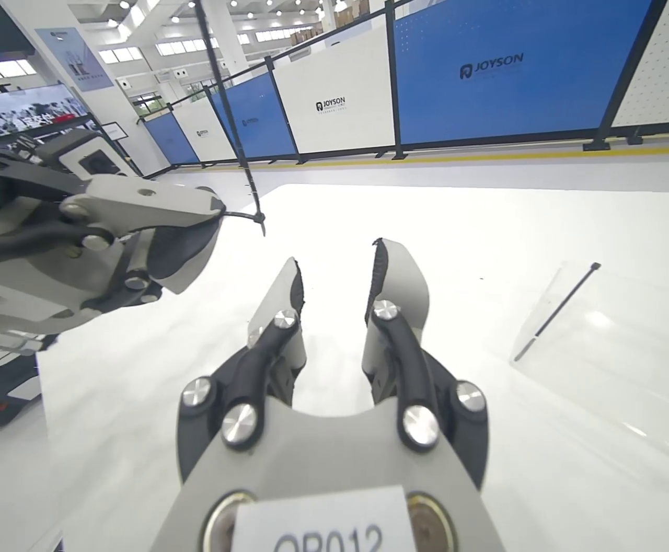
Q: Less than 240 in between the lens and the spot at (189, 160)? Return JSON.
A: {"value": true}
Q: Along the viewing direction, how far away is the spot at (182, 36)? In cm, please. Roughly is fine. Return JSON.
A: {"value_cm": 457}
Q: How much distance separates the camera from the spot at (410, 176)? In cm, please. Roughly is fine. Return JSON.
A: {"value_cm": 191}
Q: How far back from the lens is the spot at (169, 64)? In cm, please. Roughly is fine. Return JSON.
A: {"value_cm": 466}
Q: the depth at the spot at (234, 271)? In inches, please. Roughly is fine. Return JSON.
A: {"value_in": 15}
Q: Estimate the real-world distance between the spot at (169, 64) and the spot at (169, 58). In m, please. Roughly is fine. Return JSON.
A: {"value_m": 0.09}
